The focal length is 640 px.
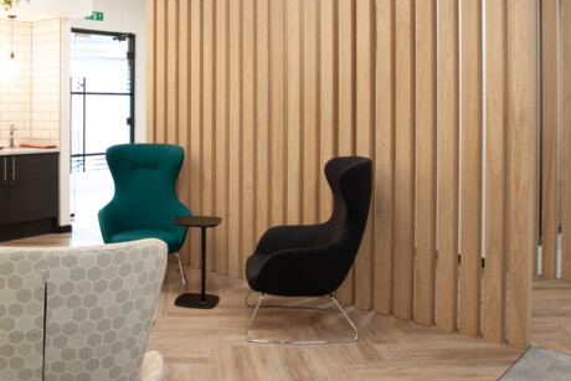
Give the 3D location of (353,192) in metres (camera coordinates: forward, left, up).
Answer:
(4.52, -0.44, 0.00)

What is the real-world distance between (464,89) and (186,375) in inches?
104

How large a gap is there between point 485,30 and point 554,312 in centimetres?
233

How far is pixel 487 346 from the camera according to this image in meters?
4.64

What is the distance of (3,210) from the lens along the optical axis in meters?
7.28

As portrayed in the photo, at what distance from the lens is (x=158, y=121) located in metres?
6.38

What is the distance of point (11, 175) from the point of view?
7.29 metres

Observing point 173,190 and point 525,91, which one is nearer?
point 525,91

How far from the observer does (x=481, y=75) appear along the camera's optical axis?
4.57m

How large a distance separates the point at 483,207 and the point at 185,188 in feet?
8.80

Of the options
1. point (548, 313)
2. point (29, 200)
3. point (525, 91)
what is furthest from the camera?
point (29, 200)

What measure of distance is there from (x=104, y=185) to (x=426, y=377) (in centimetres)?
760

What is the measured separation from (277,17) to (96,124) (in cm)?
555

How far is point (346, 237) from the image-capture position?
457 cm

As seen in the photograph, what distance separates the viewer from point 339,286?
482cm

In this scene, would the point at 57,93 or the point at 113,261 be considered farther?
the point at 57,93

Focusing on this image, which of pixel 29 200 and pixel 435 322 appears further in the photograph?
pixel 29 200

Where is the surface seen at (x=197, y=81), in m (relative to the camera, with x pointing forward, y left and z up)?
(5.99, 0.85, 1.05)

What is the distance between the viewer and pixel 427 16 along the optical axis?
4654 mm

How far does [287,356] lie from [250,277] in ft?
1.91

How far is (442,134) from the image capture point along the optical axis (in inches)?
184

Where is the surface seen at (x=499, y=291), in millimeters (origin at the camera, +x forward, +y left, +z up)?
(4632, -1374, -634)

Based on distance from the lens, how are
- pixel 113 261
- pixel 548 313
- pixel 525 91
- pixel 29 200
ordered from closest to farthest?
pixel 113 261 < pixel 525 91 < pixel 548 313 < pixel 29 200
